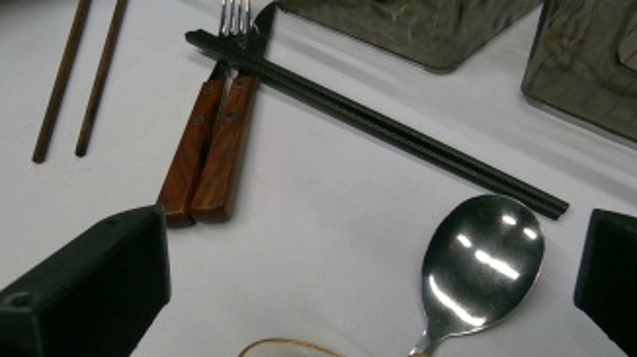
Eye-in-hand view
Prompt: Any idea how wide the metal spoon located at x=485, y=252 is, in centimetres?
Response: 3.5 cm

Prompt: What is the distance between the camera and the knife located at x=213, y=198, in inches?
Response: 6.9 in

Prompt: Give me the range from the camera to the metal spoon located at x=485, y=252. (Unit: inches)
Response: 5.6 in

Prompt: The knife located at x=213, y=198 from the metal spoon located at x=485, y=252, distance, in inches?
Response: 4.2 in

